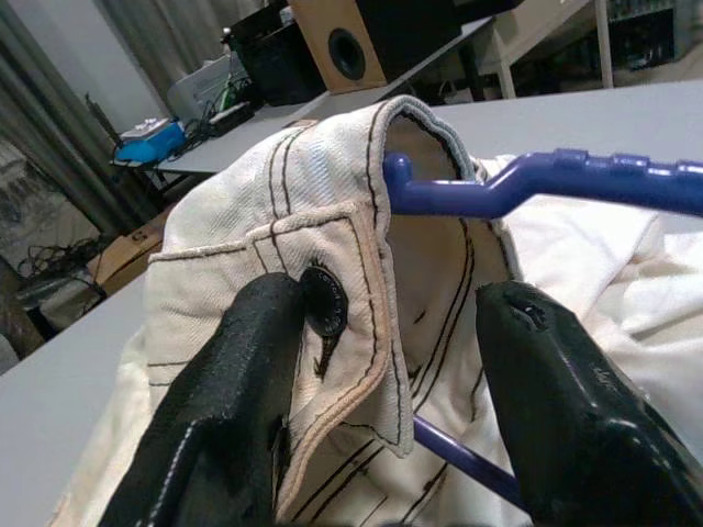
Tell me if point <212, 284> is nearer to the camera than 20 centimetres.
yes
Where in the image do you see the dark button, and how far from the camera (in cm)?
<325, 300>, 10 centimetres
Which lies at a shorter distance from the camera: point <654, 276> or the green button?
green button not found
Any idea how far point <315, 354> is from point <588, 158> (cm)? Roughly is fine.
about 6 centimetres
